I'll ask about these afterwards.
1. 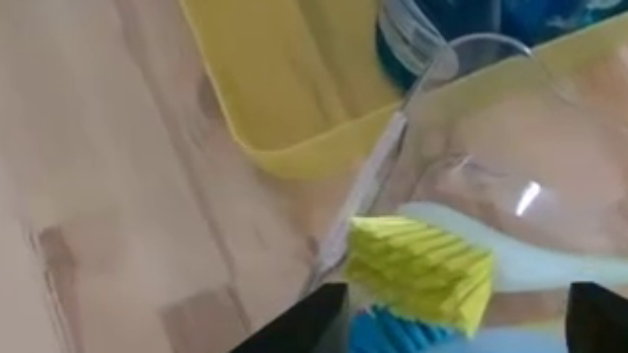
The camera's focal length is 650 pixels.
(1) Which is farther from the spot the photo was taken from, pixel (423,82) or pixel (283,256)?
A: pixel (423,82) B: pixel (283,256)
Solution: B
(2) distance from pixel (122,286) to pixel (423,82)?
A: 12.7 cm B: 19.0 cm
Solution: B
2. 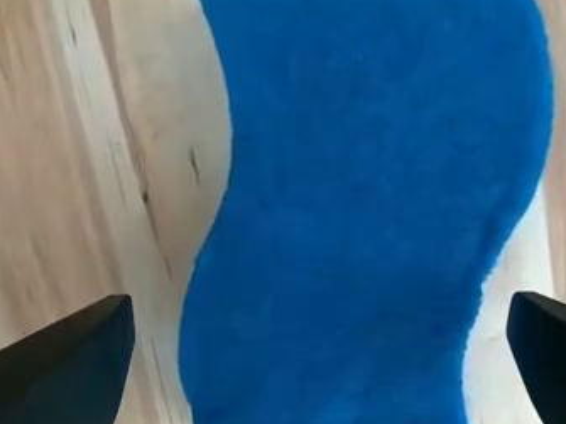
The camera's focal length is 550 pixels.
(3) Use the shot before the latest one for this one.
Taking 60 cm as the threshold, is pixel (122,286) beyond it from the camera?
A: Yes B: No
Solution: B
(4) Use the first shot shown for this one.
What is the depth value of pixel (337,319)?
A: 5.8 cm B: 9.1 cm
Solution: B
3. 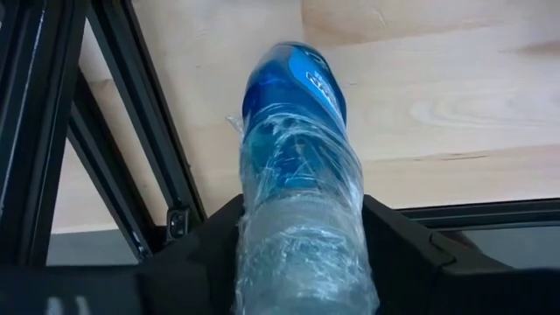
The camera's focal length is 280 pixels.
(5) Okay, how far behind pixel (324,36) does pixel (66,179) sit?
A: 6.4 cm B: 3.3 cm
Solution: A
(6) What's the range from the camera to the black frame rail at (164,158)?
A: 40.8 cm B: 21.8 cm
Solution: B
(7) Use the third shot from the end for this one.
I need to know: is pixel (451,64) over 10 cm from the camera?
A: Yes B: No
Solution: A
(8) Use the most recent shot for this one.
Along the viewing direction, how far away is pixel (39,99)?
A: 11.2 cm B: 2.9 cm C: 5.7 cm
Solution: A
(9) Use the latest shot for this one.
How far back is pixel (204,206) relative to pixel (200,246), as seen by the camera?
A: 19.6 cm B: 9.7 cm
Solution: A
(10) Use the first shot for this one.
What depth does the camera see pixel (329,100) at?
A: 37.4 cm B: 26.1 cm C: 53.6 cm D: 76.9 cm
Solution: A
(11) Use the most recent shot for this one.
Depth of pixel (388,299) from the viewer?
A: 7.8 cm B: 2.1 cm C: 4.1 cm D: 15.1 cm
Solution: A
